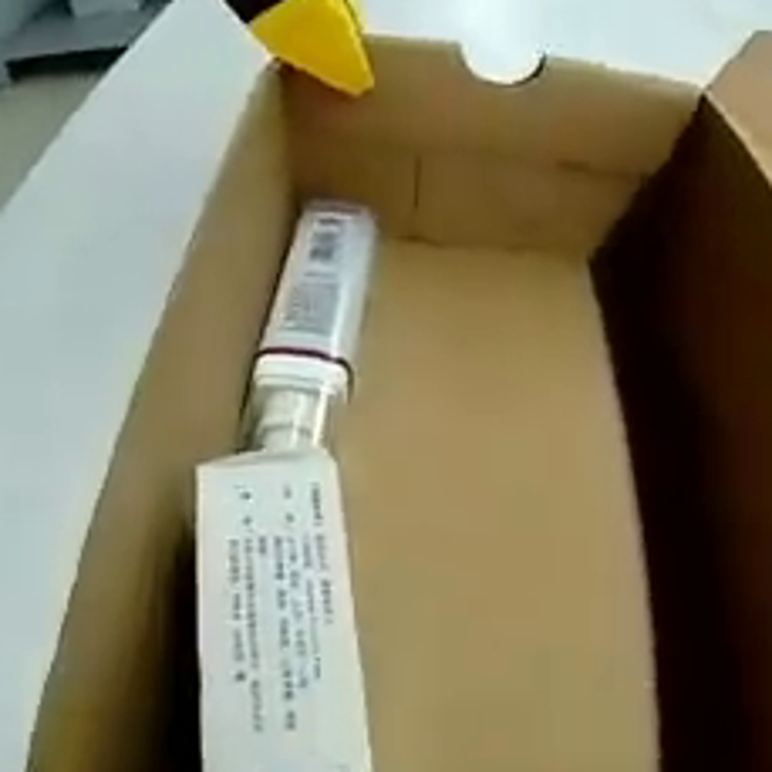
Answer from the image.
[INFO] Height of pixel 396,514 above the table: 0.0 centimeters
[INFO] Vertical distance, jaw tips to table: 4.0 centimeters
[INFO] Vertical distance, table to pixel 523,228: 1.8 centimeters
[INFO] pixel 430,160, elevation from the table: 4.3 centimeters
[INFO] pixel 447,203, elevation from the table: 2.5 centimeters
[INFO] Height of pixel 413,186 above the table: 3.1 centimeters
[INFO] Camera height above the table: 17.7 centimeters
